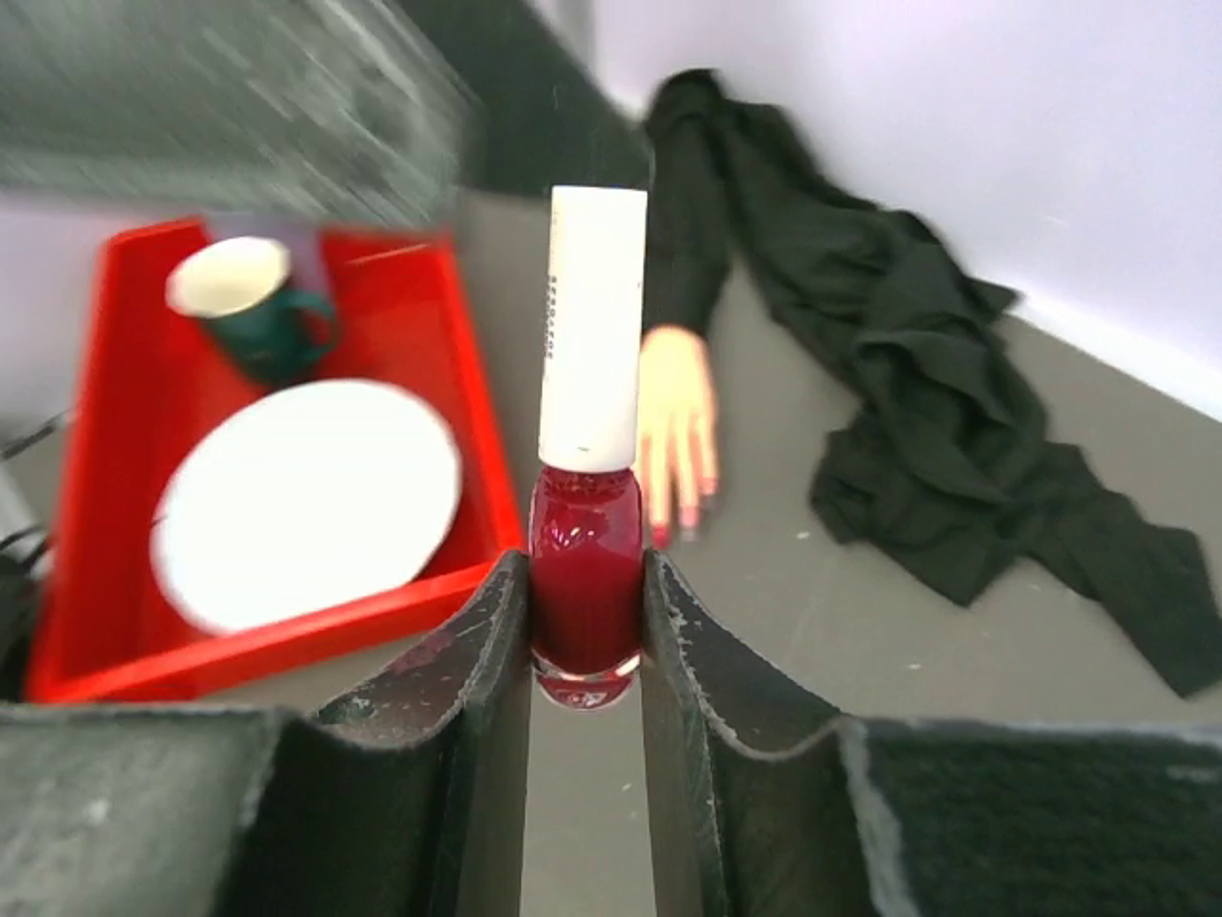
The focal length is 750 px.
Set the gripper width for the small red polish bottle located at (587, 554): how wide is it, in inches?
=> 0.6 in
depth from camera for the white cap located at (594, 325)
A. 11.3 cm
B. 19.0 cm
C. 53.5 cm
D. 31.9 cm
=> A.
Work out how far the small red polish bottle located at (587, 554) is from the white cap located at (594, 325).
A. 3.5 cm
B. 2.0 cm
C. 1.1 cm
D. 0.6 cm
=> A.
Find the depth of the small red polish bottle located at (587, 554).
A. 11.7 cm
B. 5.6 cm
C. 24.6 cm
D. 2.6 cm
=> A.
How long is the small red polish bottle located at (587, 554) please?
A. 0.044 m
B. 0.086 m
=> B.
